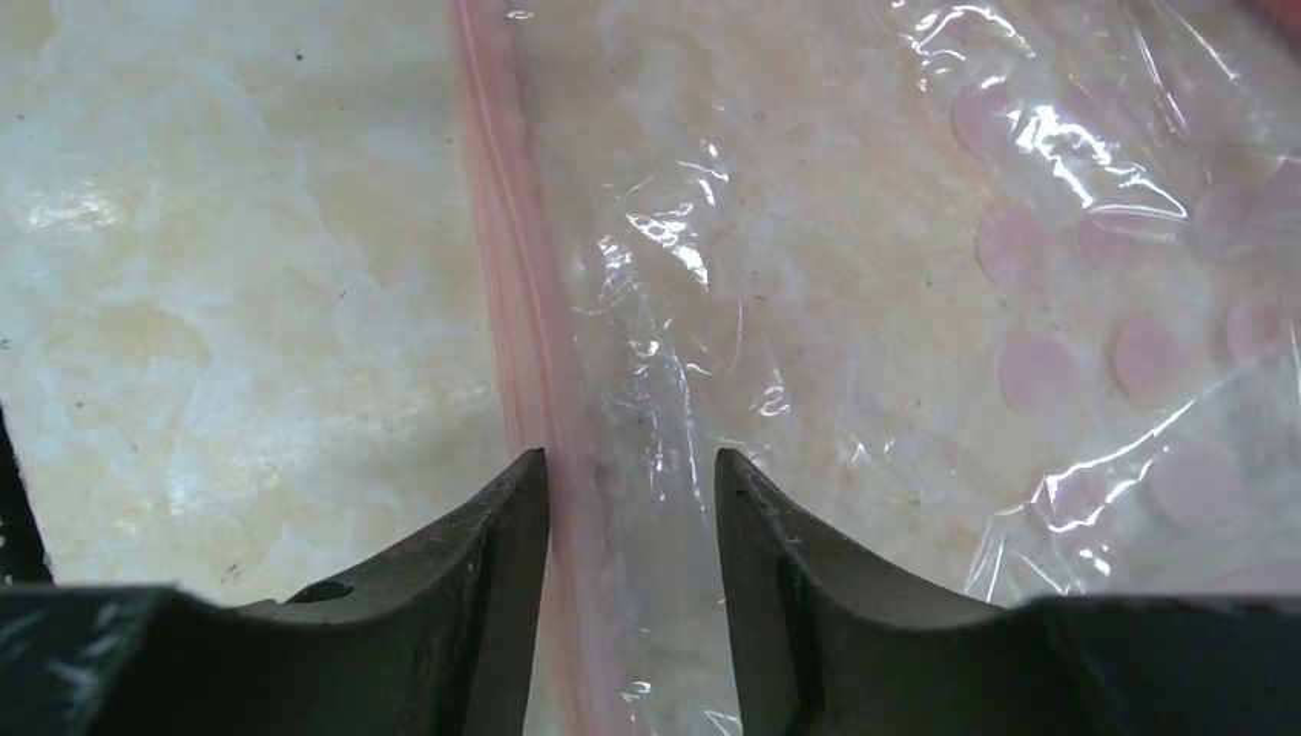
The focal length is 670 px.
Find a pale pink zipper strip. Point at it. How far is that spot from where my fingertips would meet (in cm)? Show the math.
Where the fingertips would meet: at (633, 464), depth ~ 14.9 cm
Pale pink zipper strip: at (530, 315), depth ~ 16.7 cm
Ahead = object depth - fingertip depth = 16.7 - 14.9 = 1.8 cm
Right of the fingertips ~ -2.6 cm
Down from the fingertips ~ -3.5 cm
Straight-line distance = sqrt(ahead**2 + right**2 + down**2) = sqrt(1.8**2 + (-2.6)**2 + (-3.5)**2) = 4.7 cm
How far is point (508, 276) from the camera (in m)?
0.17
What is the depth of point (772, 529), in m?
0.10
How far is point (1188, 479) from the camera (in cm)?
21.1
